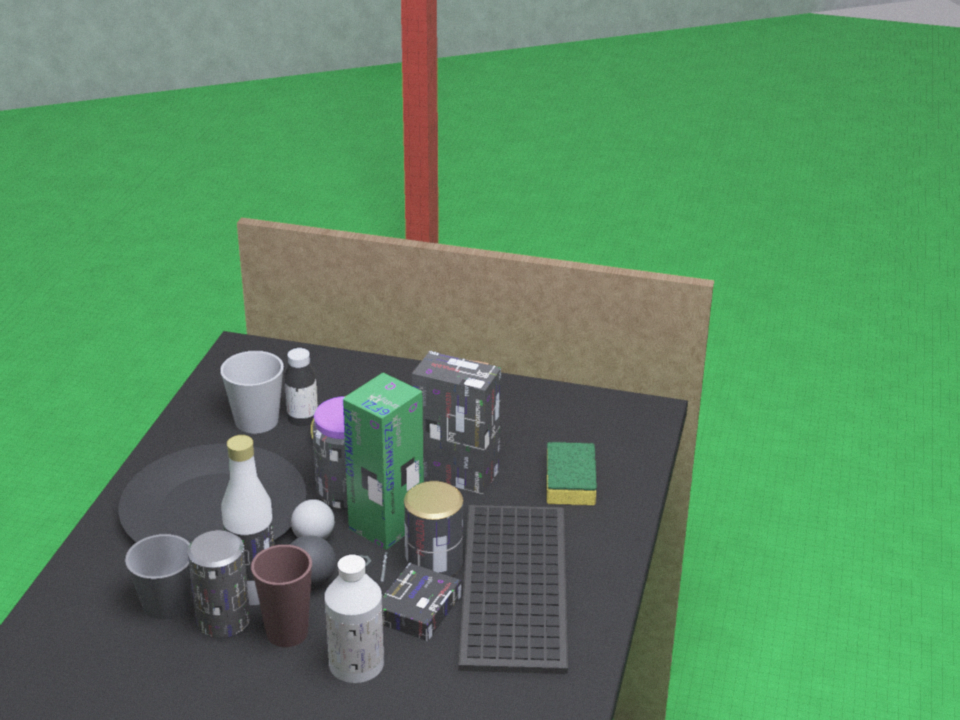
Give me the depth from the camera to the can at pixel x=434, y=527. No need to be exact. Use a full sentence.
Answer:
The depth of the can at pixel x=434, y=527 is 1.8 m.
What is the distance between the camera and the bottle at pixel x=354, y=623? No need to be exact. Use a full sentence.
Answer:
In camera coordinates, the bottle at pixel x=354, y=623 has a depth of 1.7 m.
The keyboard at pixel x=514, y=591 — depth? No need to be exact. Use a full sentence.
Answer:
The estimated depth of the keyboard at pixel x=514, y=591 from the camera is 1.9 m.
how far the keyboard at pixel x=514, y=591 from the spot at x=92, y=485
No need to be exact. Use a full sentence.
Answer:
The keyboard at pixel x=514, y=591 and the spot at x=92, y=485 are 1.8 m apart.
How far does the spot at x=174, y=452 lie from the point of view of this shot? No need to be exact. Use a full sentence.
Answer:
The image puts the spot at x=174, y=452 at a depth of 2.1 m.
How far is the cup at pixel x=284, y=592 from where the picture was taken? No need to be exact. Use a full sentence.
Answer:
The distance from the camera to the cup at pixel x=284, y=592 is 1.7 m.
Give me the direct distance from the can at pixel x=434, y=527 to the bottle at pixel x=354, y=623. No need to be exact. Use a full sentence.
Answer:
The distance of the can at pixel x=434, y=527 from the bottle at pixel x=354, y=623 is about 0.2 m.
